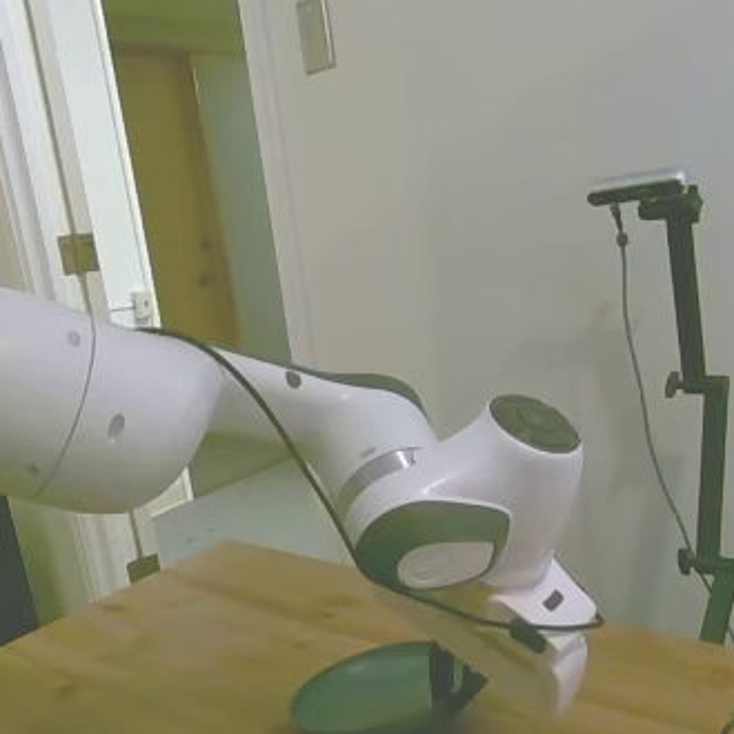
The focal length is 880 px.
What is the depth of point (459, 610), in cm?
69.0
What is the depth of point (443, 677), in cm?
79.4
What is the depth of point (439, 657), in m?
0.79
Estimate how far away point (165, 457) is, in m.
0.48
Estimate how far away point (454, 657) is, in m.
0.77
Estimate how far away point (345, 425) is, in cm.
64.9
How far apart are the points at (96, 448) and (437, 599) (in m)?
0.38
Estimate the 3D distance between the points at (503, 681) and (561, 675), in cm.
6.9
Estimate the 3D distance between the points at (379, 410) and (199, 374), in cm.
17.9
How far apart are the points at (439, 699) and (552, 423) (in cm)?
32.6
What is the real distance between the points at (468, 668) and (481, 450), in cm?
25.5
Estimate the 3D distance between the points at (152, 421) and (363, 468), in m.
0.19
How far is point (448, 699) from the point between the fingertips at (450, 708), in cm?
1.7
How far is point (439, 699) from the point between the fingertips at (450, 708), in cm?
2.3
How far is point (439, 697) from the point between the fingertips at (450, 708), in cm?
2.5
